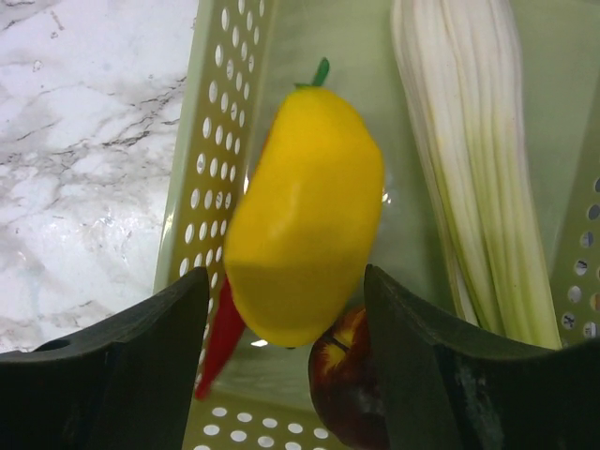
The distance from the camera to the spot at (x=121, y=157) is 8.9 in.
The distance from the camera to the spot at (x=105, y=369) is 2.7 in.
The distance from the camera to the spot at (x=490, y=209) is 6.0 in.
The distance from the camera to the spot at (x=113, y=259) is 9.0 in.
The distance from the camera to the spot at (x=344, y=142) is 6.0 in.
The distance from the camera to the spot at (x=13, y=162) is 9.0 in.
